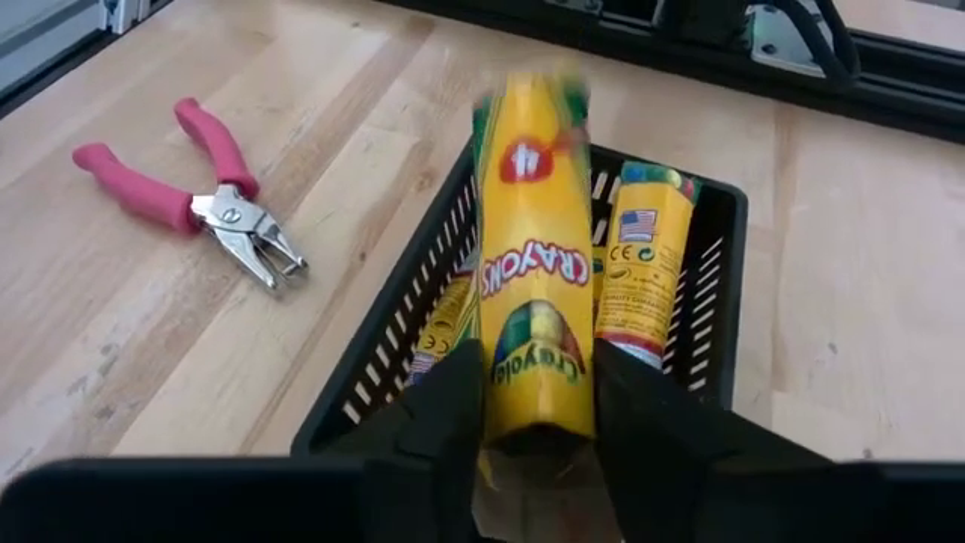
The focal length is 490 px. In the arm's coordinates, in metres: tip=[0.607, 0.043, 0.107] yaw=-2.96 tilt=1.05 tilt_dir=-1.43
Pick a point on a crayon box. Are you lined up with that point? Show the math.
Crayon box: at (526, 272)
Going straight down, the gripper lands at: (531, 356)
Error right in the image: about -0.002 m
Error up in the image: about 0.011 m
Image right, in the arm's axes = (cos(yaw), sin(yaw)) = (cos(-2.96), sin(-2.96)) = (-0.984, -0.181)
Image up, in the arm's axes = (-sin(yaw), cos(yaw)) = (0.181, -0.984)
Move = error right * image right + error up * image up = -0.002 * (-0.984, -0.181) + 0.011 * (0.181, -0.984) = (0.004, -0.010) m
Goal = tip + move = (0.607, 0.043) + (0.004, -0.010) = (0.611, 0.033) m
Distance to move = sqrt(0.004^2 + (-0.010)^2) = 0.011 m
Lined up (within 0.02 m)? 0.011 < 0.02, so yes
